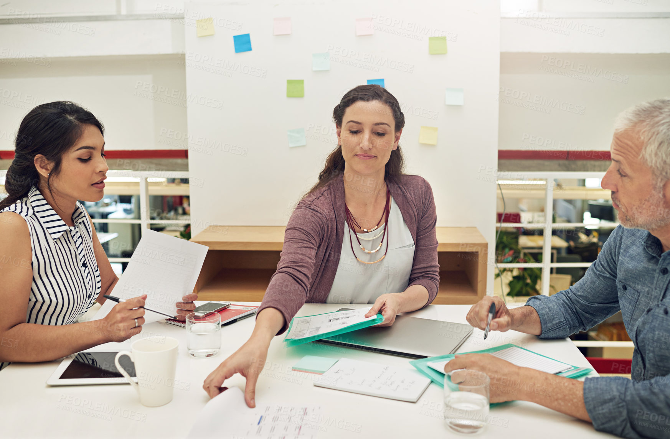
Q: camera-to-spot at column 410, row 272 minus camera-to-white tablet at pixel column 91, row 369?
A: ~0.58 m
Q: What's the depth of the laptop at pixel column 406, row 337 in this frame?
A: ~1.53 m
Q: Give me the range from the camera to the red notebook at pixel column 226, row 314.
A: ~1.71 m
